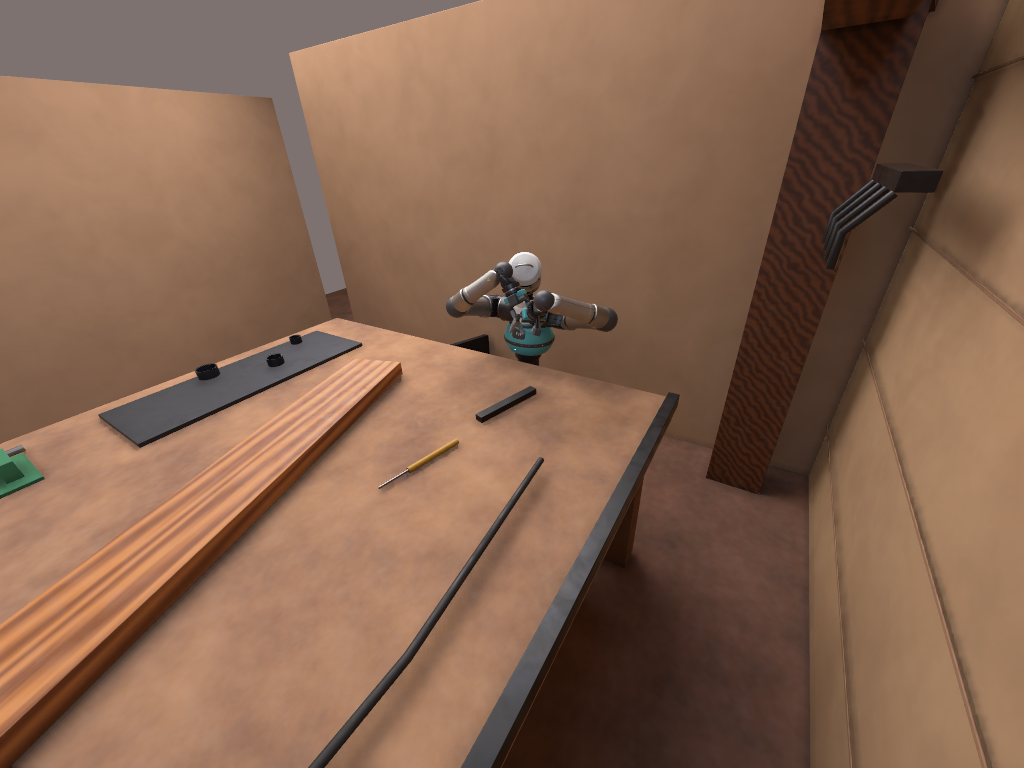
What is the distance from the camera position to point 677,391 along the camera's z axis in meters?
2.530

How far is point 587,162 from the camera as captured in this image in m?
2.226

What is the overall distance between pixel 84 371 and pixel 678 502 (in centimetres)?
415.8

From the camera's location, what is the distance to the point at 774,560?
1869 mm

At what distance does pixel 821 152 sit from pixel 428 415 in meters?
1.749

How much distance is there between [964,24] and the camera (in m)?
1.389

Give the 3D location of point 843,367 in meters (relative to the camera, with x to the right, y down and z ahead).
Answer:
(1.644, -0.082, 2.009)

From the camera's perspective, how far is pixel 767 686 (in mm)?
1436

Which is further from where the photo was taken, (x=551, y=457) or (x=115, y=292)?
(x=115, y=292)

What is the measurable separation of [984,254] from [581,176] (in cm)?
170.2

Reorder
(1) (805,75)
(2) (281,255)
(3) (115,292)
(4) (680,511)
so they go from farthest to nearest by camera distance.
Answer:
(2) (281,255), (3) (115,292), (4) (680,511), (1) (805,75)

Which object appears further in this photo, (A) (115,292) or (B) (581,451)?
(A) (115,292)

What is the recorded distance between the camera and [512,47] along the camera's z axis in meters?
2.174

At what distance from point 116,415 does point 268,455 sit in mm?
853

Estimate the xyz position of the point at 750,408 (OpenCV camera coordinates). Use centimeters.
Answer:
(120.2, 12.3, 204.1)

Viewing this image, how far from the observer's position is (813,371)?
6.843 ft

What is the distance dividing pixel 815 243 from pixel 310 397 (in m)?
2.064

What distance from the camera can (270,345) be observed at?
7.038 feet

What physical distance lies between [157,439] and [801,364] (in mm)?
2609

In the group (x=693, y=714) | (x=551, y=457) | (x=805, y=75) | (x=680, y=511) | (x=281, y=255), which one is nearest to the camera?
(x=551, y=457)

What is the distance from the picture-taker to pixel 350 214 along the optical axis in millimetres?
3392

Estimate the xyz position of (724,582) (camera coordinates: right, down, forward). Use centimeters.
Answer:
(93.6, 87.4, 178.4)

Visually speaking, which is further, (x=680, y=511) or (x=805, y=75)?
(x=680, y=511)
